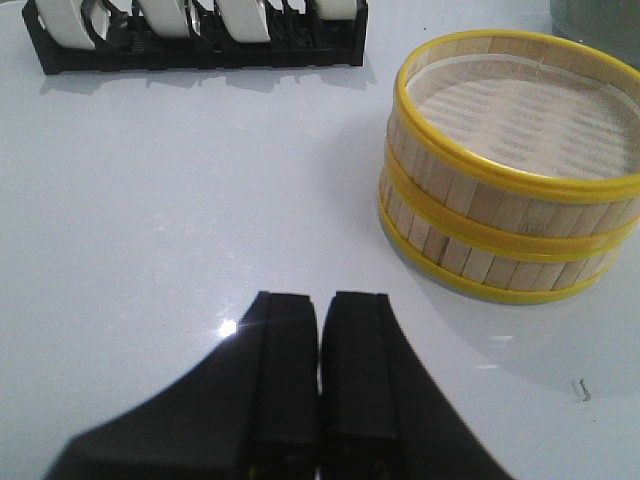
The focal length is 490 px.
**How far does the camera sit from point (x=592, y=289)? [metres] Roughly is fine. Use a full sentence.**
Measured from the camera, point (x=592, y=289) is 0.42 metres away.

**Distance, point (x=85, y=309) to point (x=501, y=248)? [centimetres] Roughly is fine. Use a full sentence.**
The distance of point (x=85, y=309) from point (x=501, y=248) is about 32 centimetres.

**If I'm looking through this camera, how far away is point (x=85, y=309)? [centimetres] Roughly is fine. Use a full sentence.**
The distance between the lens and point (x=85, y=309) is 38 centimetres.

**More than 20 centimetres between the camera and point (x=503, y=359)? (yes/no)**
Yes.

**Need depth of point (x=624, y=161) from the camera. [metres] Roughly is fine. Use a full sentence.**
In this image, the depth of point (x=624, y=161) is roughly 0.39 metres.

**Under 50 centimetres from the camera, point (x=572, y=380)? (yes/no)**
Yes.

